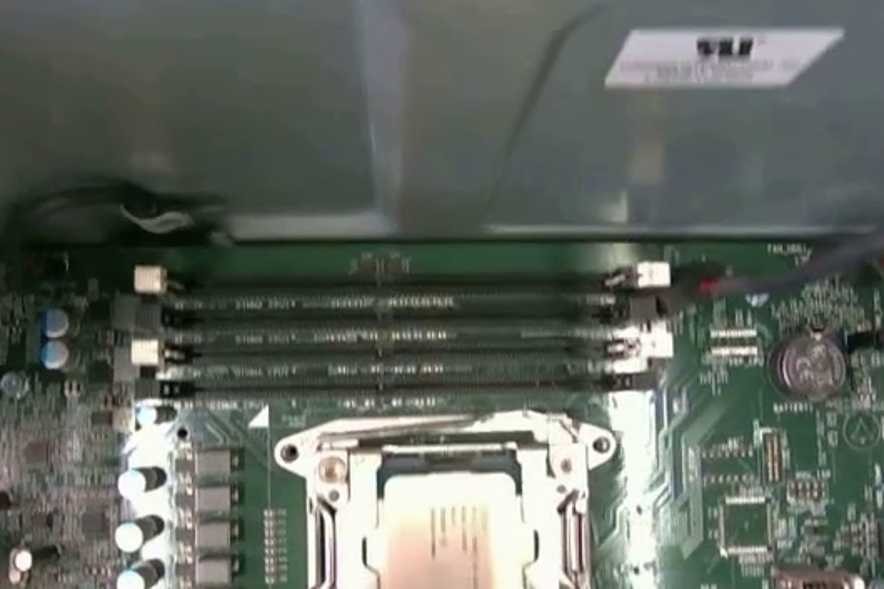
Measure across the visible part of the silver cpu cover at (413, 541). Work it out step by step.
Physical span ≈ 8.2 cm
Endpoints: (310, 546), (588, 535)
Span in the image = √((588 - 310)² + (546 - 535)²) = 278 px
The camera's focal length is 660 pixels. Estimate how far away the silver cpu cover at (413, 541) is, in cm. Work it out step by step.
Depth = focal length · physical span / span in the image = 660 · 8.2 / 278 = 19.5 cm
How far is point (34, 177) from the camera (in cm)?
15.0
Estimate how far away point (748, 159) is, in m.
0.14
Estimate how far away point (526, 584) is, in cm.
19.1
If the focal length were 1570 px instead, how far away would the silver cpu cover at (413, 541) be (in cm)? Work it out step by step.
Depth = focal length · physical span / span in the image = 1570 · 8.2 / 278 = 46.3 cm
